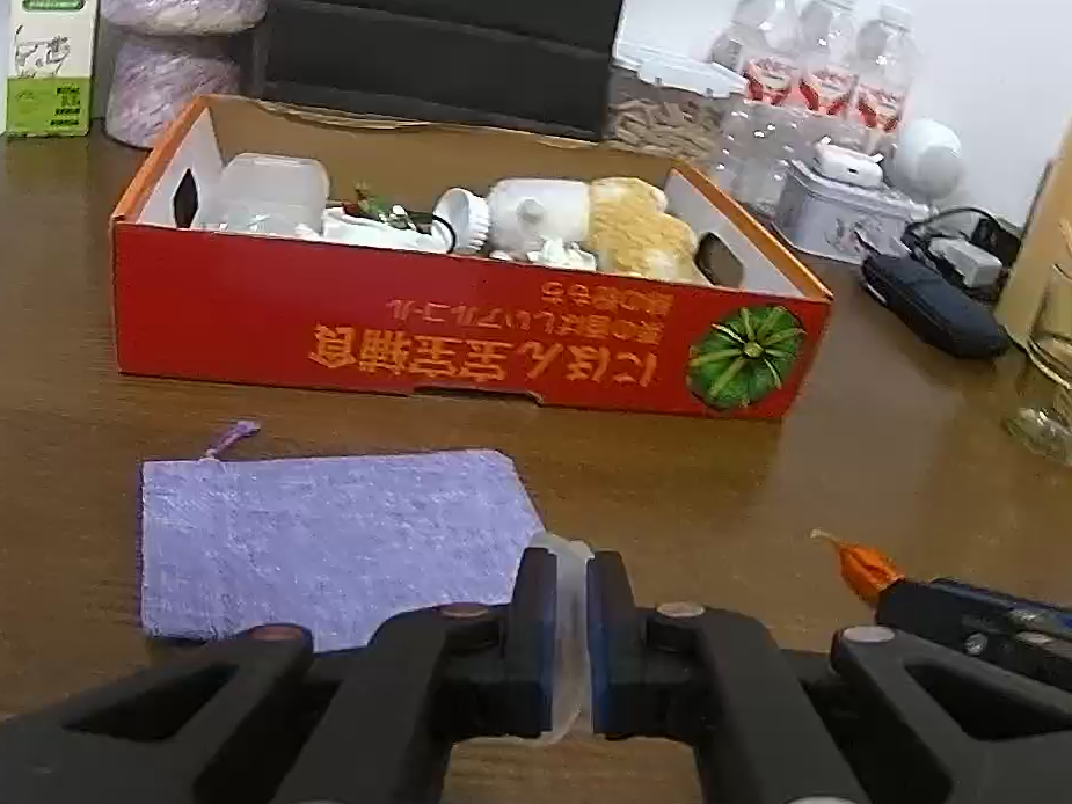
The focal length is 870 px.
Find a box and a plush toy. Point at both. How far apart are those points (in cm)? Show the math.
Box: pixel (230, 307), depth ≈ 32.9 cm
Plush toy: pixel (635, 239), depth ≈ 49.8 cm
Gap in the image plane ≈ 18.1 cm
Depth gap = 49.8 − 32.9 = 16.9 cm
Distance = √(gap in the image plane² + depth gap²) = √(18.1² + 16.9²) = 24.8 cm
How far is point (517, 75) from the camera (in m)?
0.62
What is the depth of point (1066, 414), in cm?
47.0
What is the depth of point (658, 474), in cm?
36.8
